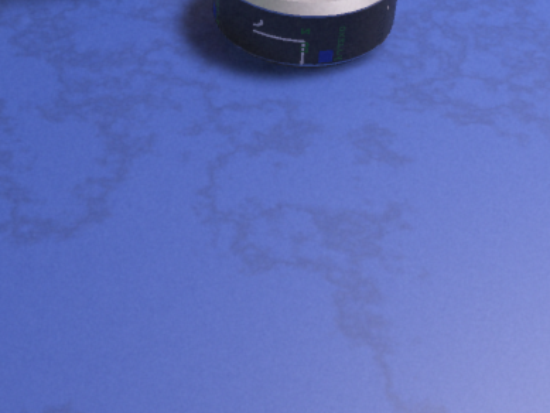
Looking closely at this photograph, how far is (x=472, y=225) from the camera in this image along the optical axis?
421 mm

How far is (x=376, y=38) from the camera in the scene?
48.8cm

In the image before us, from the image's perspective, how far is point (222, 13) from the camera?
48.7 cm

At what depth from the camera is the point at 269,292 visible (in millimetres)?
392

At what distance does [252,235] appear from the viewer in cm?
41.1

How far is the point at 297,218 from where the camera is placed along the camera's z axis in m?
0.419

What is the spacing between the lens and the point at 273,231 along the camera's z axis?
414 mm

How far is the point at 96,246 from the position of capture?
1.323 feet
